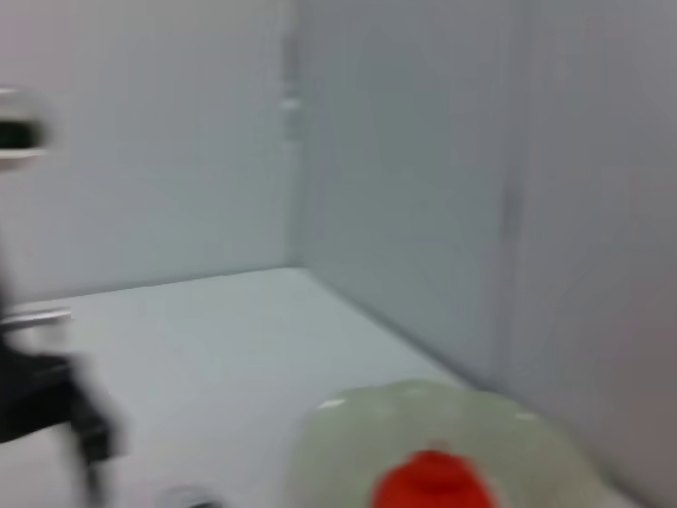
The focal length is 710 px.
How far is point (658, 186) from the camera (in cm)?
51.9
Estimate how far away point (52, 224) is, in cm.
87.7
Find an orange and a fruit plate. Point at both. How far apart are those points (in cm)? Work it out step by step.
Orange: at (434, 483), depth ≈ 47.9 cm
Fruit plate: at (534, 449), depth ≈ 56.0 cm
Offset in the image plane ≈ 9.1 cm
Depth offset = 56.0 − 47.9 = 8.1 cm
Distance = √(offset in the image plane² + depth offset²) = √(9.1² + 8.1²) = 12.2 cm
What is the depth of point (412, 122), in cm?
74.8
